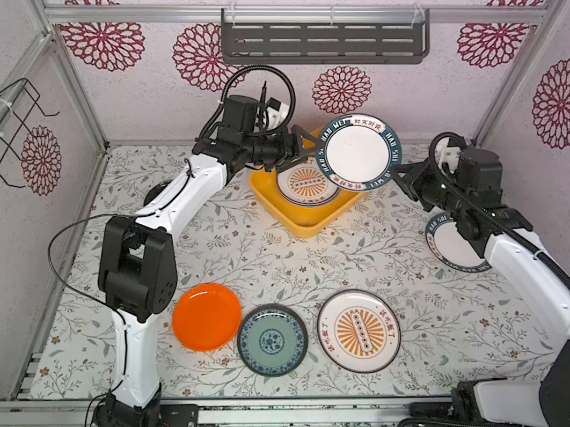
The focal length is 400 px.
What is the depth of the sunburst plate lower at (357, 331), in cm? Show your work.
Edges: (357, 290), (357, 372)
Real size ≈ 17.0 cm
Size in the image = 372 − 290 = 82 px
Distance = focal length × real size / size in the image = 400 × 17.0 / 82 = 82.9 cm
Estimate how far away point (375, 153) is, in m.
0.856
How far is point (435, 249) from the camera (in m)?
0.995
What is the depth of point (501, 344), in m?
0.859
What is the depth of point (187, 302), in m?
0.906
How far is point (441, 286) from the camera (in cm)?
94.4
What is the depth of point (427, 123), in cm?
126.2
